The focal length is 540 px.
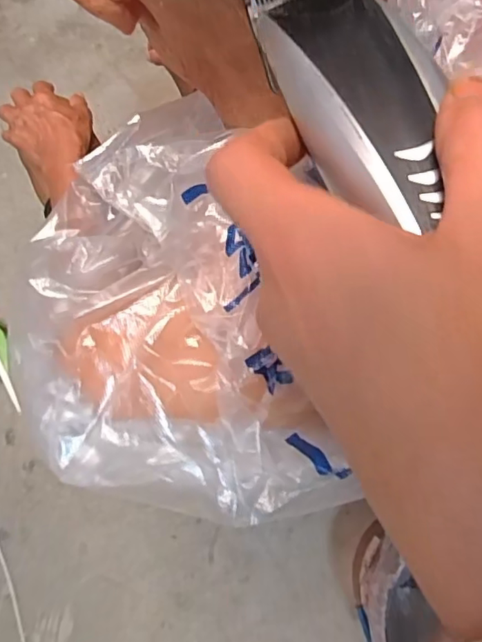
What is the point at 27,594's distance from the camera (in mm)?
1005

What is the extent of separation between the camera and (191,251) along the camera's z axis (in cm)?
26.1

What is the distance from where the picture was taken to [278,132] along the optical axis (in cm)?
15.3

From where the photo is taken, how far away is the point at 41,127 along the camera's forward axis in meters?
0.633

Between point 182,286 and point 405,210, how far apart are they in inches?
6.11

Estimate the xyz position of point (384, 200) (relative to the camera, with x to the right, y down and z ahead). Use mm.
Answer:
(37, -32, 131)

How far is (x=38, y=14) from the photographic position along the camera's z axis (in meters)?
1.196

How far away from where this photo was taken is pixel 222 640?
0.977m

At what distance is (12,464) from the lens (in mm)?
1050

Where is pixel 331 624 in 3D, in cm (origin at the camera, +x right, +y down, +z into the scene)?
(14.6, 45.1, 95.6)

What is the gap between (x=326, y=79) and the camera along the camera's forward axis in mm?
144

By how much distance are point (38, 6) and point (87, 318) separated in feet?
4.187

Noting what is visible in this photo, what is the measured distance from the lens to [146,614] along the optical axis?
97.3 centimetres

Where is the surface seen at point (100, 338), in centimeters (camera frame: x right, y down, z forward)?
(-7.1, 0.4, 28.3)
